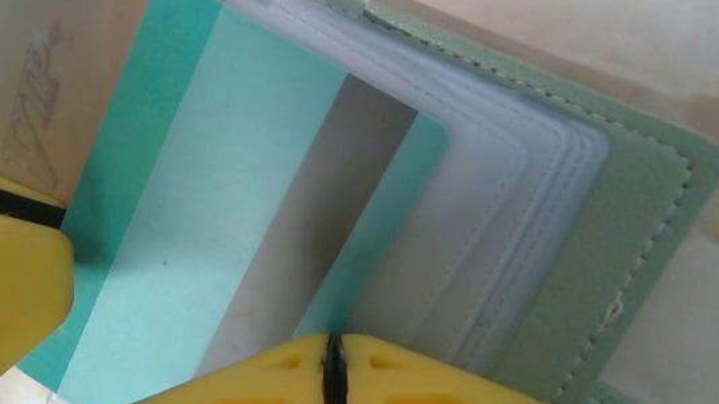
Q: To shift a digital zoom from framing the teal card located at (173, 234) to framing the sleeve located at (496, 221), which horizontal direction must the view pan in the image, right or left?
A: right
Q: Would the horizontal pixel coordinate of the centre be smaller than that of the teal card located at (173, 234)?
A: no
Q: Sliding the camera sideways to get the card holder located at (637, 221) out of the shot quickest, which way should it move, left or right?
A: left
